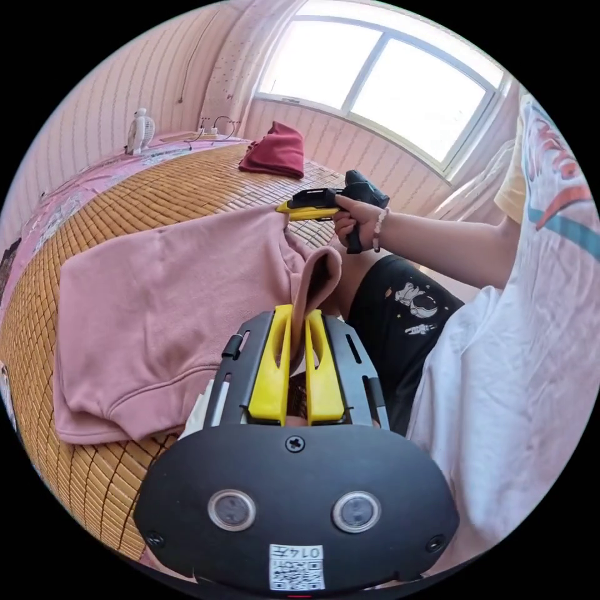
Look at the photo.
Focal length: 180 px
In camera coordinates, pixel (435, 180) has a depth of 966 millimetres.
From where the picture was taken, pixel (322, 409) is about 61 millimetres away.
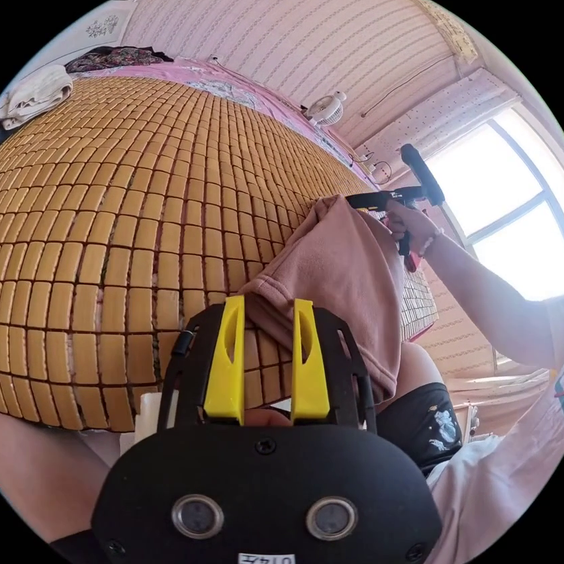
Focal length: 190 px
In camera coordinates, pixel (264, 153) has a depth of 403 millimetres.
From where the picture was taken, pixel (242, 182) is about 287 millimetres away.
